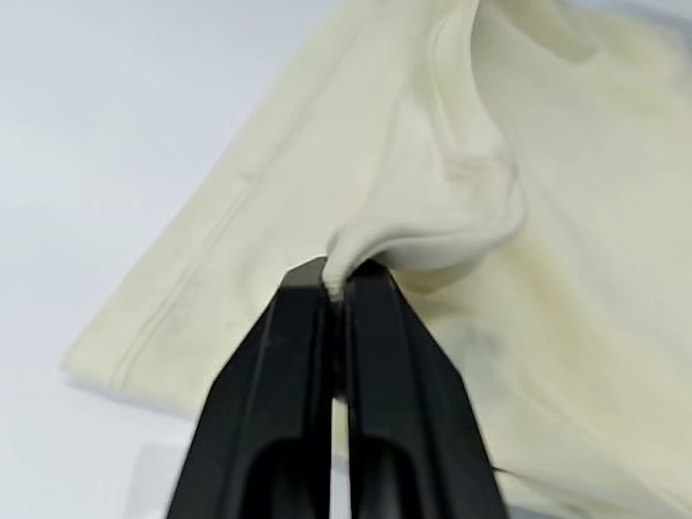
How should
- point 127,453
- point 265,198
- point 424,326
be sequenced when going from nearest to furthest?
point 424,326, point 127,453, point 265,198

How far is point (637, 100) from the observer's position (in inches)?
9.05

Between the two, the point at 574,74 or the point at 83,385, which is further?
the point at 574,74

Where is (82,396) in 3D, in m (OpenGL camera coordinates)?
(-0.079, -0.041, -0.121)

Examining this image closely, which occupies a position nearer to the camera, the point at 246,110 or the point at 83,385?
the point at 83,385

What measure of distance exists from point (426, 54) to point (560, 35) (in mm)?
104

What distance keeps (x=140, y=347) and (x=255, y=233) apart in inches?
2.12

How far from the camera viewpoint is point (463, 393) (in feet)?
0.19

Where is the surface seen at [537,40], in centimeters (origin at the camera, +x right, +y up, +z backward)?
(12.5, 14.3, -24.7)

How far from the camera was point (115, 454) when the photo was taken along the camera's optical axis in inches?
4.54

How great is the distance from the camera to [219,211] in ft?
0.52

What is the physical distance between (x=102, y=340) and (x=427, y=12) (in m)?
0.26

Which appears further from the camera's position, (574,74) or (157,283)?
(574,74)

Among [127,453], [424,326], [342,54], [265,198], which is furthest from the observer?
[342,54]

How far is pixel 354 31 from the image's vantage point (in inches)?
9.48

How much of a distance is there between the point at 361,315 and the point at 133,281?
0.10 m

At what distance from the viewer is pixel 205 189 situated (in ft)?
0.54

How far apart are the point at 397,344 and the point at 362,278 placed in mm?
17

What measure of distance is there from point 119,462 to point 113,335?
0.04 m

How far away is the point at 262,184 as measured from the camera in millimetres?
167

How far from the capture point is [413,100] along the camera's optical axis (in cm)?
20.2

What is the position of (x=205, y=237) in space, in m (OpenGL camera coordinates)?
(-0.053, 0.009, -0.151)

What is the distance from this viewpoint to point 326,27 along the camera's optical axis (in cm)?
24.0
